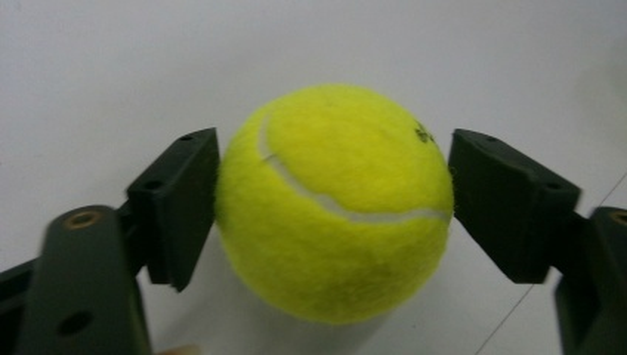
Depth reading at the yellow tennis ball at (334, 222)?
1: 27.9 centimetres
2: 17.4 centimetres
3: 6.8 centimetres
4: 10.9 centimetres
3: 6.8 centimetres
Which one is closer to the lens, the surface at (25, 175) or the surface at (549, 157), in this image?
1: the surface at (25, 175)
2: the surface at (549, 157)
1: the surface at (25, 175)
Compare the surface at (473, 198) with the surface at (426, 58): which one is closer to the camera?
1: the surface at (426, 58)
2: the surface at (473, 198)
2: the surface at (473, 198)
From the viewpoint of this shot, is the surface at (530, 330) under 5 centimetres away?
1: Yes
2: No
2: No
